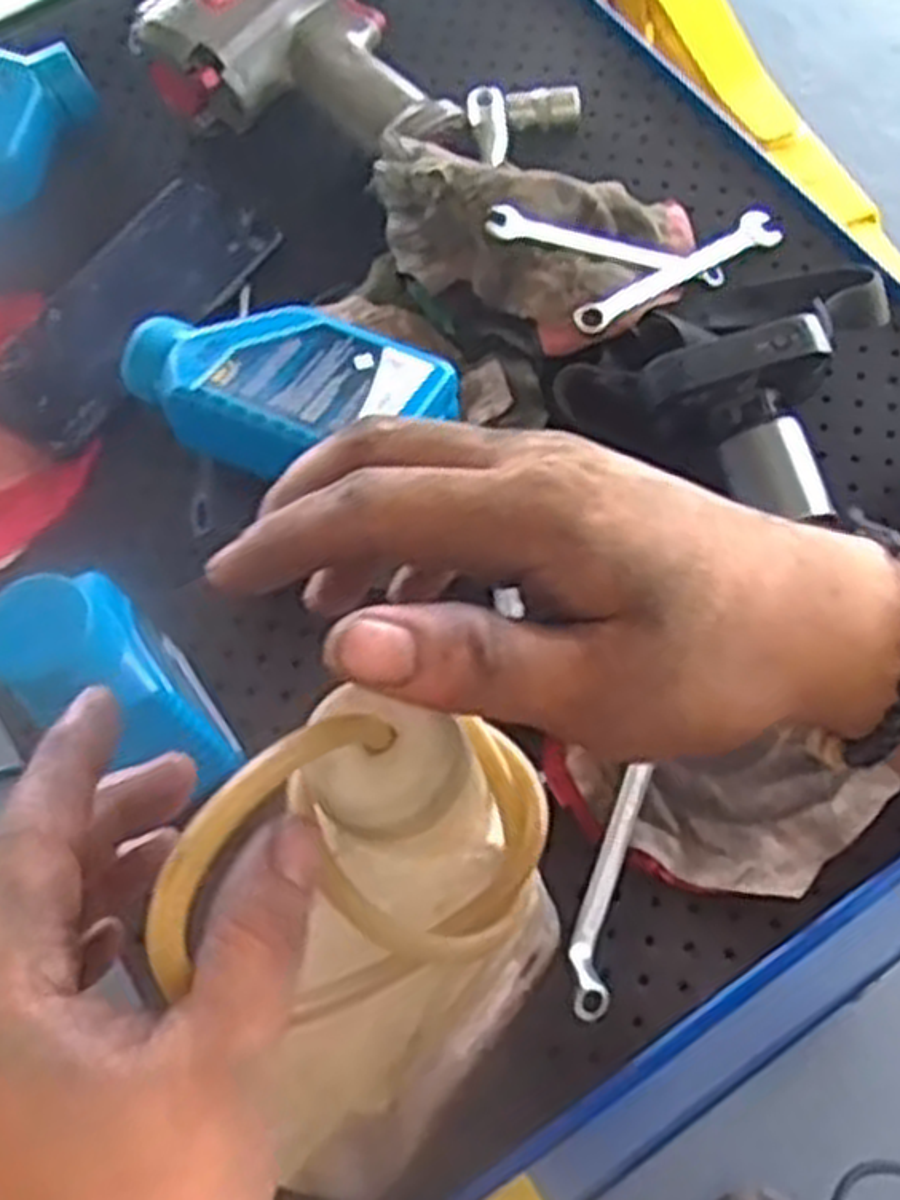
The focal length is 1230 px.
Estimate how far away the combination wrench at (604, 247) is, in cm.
60.2
